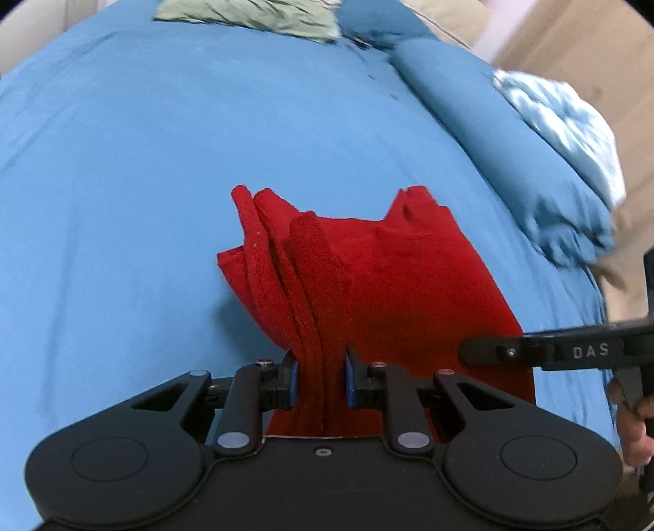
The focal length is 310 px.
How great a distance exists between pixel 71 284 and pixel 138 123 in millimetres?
248

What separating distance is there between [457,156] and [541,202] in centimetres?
22.3

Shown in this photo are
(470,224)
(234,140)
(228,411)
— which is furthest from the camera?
(470,224)

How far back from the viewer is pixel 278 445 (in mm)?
61

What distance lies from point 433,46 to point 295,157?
83.4 centimetres

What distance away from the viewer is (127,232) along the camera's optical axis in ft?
0.767

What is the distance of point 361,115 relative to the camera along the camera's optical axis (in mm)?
545

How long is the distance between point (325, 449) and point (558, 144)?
808 mm

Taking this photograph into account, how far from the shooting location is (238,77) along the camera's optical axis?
0.464m

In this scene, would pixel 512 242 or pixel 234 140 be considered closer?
pixel 234 140

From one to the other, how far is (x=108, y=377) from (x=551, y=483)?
24.4cm

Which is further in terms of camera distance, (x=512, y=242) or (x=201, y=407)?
(x=512, y=242)

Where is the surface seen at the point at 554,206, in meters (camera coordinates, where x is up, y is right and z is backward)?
(0.166, 0.478, -0.485)

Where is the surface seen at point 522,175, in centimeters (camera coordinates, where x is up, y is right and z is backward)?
(23.2, 41.6, -51.1)

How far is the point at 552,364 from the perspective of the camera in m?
0.155

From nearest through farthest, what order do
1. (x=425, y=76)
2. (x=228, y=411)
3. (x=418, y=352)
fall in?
(x=228, y=411)
(x=418, y=352)
(x=425, y=76)

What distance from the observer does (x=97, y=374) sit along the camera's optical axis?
0.555 feet

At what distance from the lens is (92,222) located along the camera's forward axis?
0.726ft

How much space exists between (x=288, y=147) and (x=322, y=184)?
8.1cm

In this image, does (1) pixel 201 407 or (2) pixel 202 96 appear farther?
(2) pixel 202 96

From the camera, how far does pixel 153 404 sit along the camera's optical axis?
0.077 metres

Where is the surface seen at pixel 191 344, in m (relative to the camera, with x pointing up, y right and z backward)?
(-0.045, -0.102, -0.213)

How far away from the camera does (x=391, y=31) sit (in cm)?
91.9
